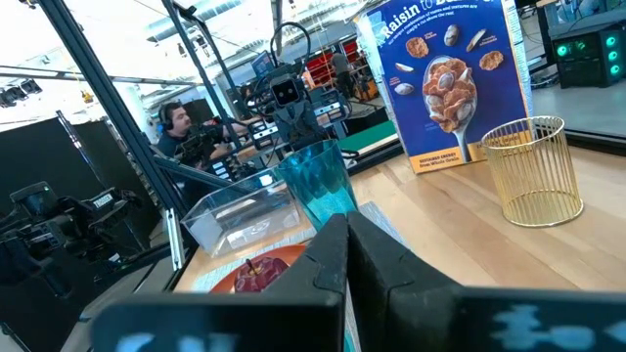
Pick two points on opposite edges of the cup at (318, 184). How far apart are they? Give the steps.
Real size: about 7.9 cm
Endpoints: (296, 197), (345, 170)
Size in pixels = sqrt((345 - 296)^2 + (197 - 170)^2) = 56 px
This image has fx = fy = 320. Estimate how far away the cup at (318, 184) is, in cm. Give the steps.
Distance from the camera = focal length * real size / size in pixels = 320 * 7.9 / 56 = 45.1 cm
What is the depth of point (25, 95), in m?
3.449
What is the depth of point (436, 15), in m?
0.486
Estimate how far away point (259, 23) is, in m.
5.133
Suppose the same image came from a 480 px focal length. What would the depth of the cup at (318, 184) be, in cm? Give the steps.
Distance from the camera = focal length * real size / size in pixels = 480 * 7.9 / 56 = 67.7 cm
